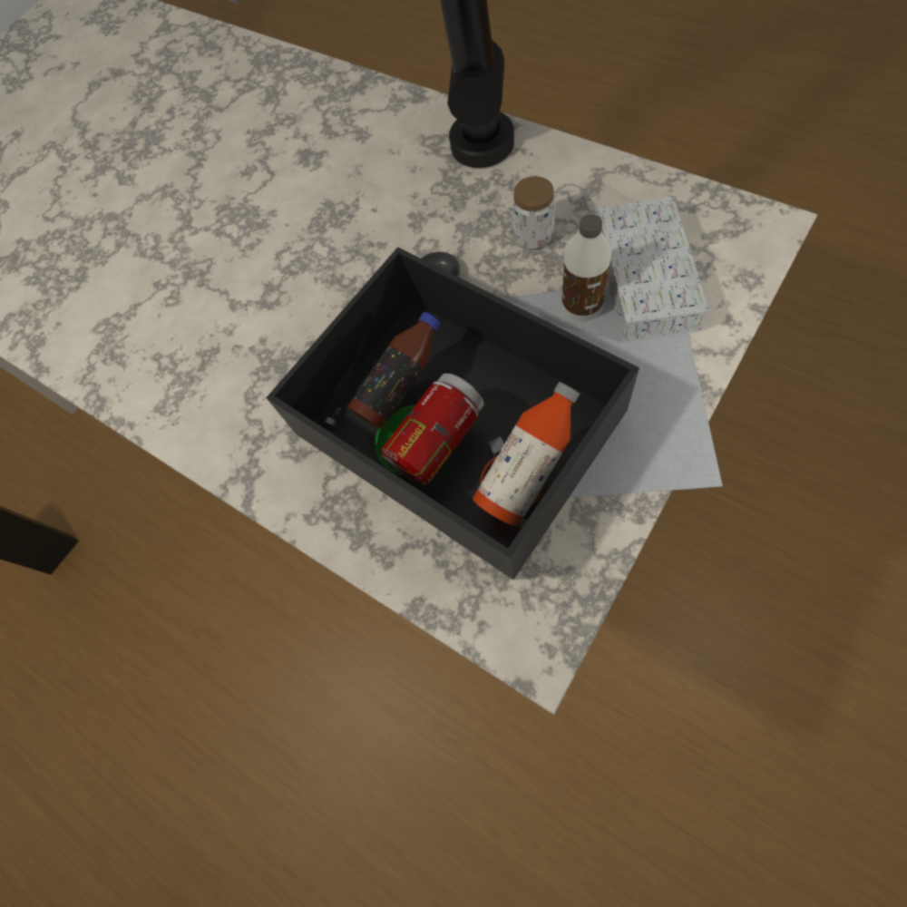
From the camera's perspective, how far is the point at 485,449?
0.913 metres

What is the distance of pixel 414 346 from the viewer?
874mm

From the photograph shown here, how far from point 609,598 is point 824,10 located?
288.0 cm

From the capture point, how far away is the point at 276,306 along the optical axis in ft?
3.514

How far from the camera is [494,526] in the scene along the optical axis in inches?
34.06

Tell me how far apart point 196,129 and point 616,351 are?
3.218 ft

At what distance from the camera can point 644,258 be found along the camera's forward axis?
952 mm

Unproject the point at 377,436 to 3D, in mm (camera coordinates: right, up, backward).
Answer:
(-109, 24, -904)

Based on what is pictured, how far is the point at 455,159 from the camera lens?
114.9 cm

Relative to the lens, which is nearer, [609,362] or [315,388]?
[609,362]

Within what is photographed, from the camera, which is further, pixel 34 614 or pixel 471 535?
pixel 34 614

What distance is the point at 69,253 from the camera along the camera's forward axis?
1182 mm

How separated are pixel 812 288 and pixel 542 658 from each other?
1.776 meters

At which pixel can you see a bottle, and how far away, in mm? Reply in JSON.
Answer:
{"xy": [528, 457], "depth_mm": 767}

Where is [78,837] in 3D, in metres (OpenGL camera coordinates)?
(-0.975, -0.998, -1.625)

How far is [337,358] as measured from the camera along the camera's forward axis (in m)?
0.937

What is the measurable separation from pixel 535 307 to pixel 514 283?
0.061 meters

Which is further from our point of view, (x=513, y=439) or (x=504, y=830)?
(x=504, y=830)
